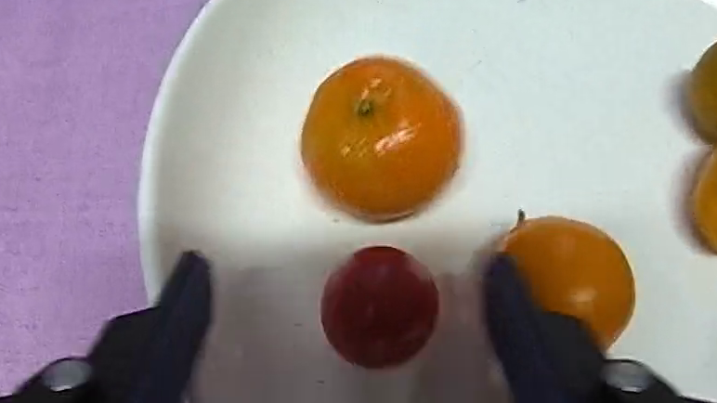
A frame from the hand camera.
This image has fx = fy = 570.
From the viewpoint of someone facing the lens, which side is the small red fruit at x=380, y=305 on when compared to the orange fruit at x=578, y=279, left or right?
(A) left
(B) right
(B)
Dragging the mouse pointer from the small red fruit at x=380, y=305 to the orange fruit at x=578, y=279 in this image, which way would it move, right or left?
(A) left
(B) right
(B)
